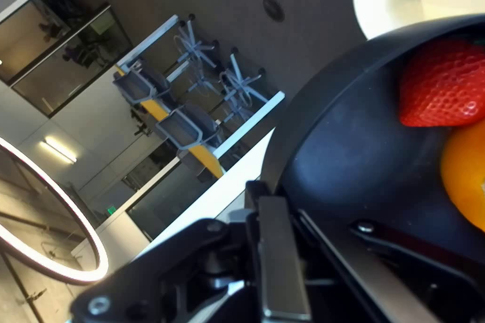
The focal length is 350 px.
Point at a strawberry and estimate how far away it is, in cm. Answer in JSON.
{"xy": [451, 74], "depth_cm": 17.0}
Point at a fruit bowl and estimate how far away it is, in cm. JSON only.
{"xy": [353, 163], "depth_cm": 22.0}
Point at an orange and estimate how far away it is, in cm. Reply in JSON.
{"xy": [470, 161], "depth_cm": 19.0}
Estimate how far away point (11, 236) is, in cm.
280.3
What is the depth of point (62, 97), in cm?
639.2
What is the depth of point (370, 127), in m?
0.209
